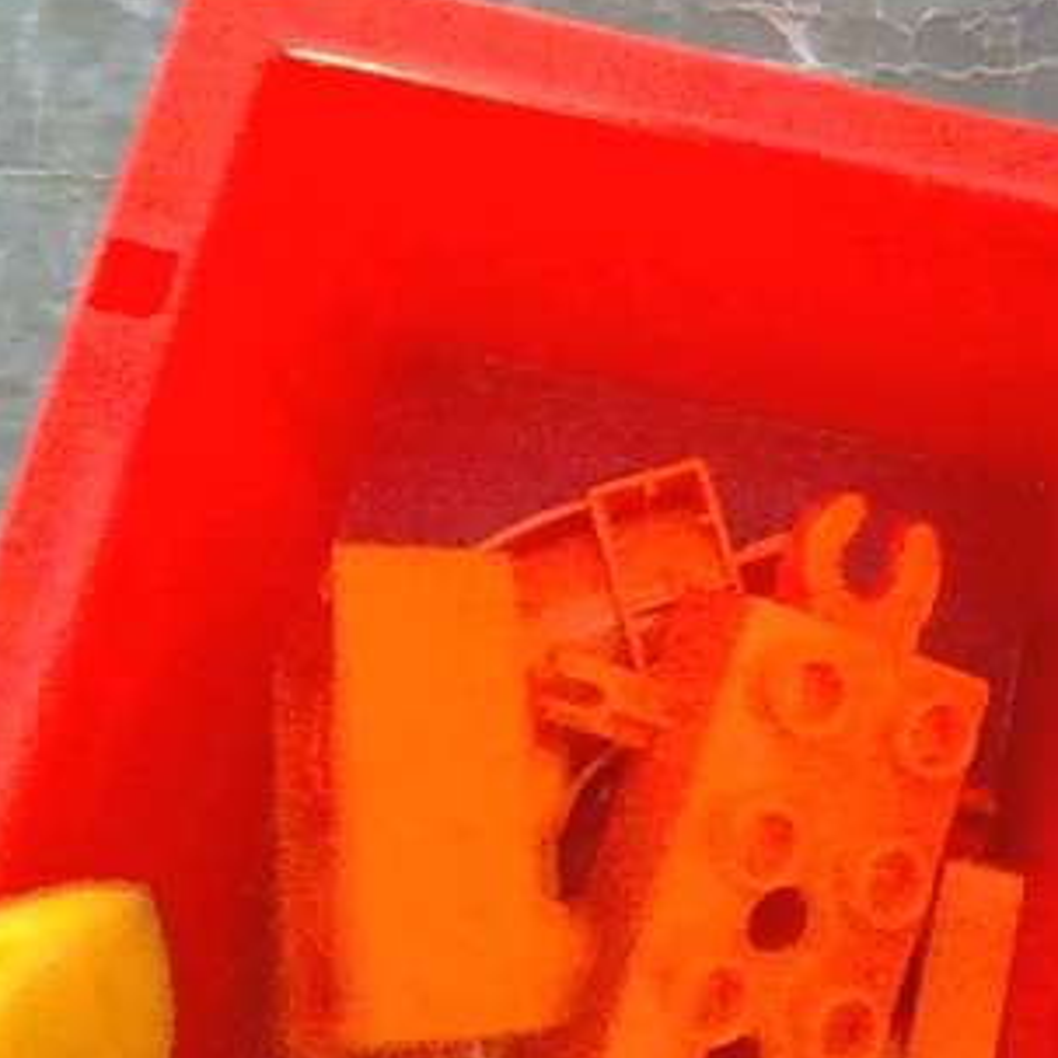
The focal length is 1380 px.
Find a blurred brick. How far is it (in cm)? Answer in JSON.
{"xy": [448, 822], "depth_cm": 14.1}
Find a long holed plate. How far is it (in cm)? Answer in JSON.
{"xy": [776, 982], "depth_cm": 13.5}
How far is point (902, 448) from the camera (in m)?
0.195
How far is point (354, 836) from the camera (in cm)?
13.6
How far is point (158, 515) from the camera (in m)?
0.128
